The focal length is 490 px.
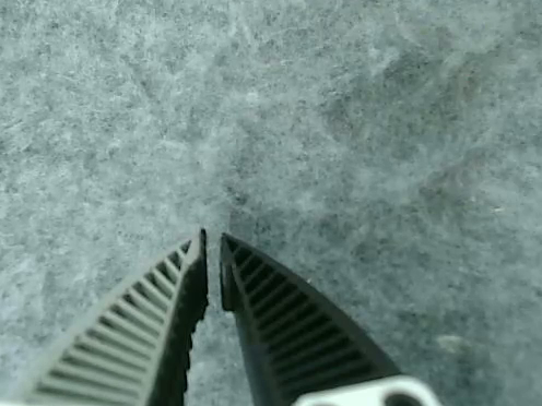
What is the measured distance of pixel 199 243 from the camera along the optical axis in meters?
0.128

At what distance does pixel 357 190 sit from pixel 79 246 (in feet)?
0.289

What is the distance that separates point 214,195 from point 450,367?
85 millimetres

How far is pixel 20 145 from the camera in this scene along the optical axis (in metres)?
0.160

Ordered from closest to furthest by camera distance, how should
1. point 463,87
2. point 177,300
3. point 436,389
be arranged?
point 177,300
point 436,389
point 463,87

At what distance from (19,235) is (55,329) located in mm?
32

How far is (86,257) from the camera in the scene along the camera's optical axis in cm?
15.0

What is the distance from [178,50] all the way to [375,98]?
0.069 metres

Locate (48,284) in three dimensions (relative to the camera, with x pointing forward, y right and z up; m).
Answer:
(0.148, -0.067, -0.025)

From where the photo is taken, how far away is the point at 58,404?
7.9cm

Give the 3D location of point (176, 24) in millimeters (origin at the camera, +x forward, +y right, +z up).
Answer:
(171, -33, 63)

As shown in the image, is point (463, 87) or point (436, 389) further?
point (463, 87)

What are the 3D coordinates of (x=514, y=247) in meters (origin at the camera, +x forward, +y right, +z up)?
(0.151, 0.073, -0.013)

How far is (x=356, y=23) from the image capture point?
17.0cm

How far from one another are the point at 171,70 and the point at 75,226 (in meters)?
0.060

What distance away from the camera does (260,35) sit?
169 millimetres

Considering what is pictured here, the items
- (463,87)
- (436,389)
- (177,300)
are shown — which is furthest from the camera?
(463,87)

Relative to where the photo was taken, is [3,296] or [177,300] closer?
[177,300]

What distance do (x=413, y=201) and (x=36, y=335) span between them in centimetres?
12.0

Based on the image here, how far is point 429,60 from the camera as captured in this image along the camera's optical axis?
166 mm

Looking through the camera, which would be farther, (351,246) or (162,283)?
(351,246)

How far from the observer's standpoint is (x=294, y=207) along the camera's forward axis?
0.504ft

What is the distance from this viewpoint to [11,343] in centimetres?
14.4
